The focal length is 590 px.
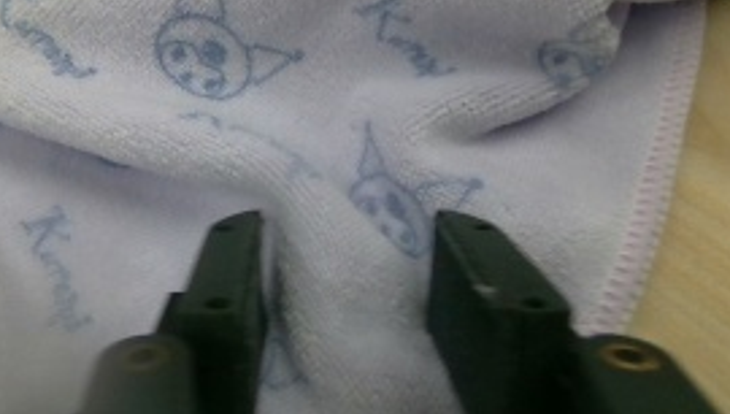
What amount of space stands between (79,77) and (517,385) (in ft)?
0.42

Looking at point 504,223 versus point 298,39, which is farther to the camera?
point 298,39

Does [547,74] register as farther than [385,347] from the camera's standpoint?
Yes

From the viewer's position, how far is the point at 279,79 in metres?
0.15

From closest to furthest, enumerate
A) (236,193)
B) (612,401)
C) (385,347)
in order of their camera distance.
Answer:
(612,401) → (385,347) → (236,193)

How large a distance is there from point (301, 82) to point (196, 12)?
0.03 metres

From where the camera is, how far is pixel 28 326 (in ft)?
0.39

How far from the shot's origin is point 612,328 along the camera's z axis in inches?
4.15

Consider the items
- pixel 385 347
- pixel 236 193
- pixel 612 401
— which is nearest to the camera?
pixel 612 401

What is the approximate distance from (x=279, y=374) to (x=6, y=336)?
2.58 inches

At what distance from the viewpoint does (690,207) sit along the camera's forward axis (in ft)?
0.42

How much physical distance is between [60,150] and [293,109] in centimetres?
6.2

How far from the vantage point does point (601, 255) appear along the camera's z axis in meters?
0.11

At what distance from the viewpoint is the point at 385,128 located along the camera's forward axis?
13.1 centimetres

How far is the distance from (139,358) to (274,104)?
3.59 inches

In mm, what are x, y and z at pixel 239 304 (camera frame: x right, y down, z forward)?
(-16, 12, 73)

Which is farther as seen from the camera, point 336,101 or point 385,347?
point 336,101

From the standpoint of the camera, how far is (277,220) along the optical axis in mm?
119

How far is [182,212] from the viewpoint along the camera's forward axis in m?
0.13

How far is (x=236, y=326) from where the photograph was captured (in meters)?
0.07

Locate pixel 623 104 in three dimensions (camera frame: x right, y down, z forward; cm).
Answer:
(5.9, -2.3, 14.3)

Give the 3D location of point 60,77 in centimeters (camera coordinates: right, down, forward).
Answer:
(-7.7, -3.3, 14.1)
